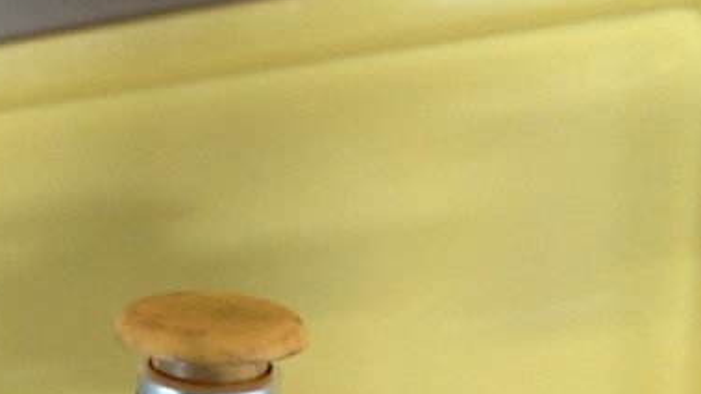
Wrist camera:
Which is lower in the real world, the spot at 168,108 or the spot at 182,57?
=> spot at 168,108
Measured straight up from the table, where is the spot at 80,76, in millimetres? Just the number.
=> 23
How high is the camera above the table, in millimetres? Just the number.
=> 227
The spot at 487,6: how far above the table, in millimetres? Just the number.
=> 18
